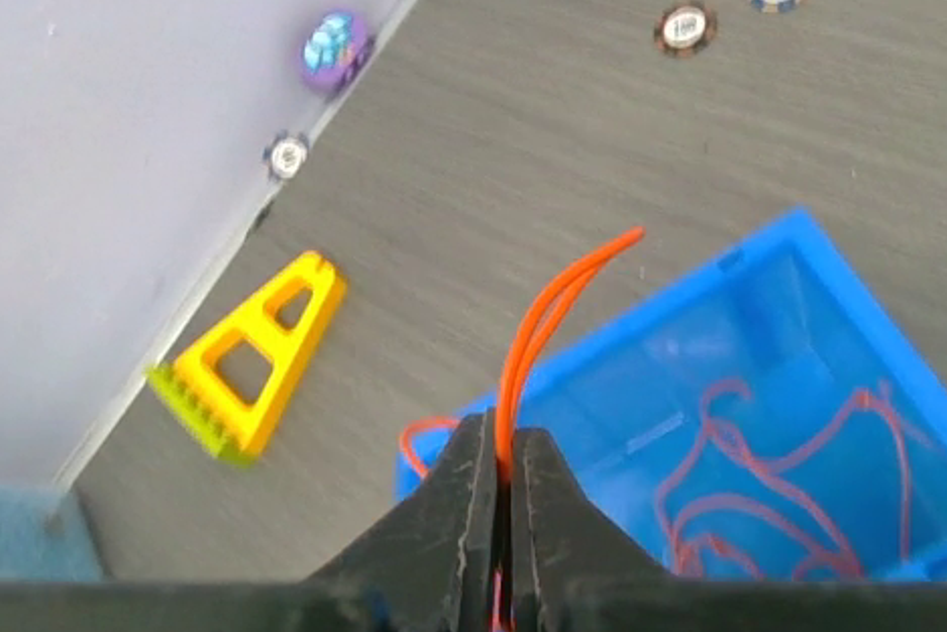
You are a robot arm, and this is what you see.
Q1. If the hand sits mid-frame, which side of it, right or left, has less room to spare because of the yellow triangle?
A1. Left

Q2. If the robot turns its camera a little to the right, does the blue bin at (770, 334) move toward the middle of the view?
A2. Yes

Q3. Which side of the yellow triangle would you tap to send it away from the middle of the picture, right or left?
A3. Right

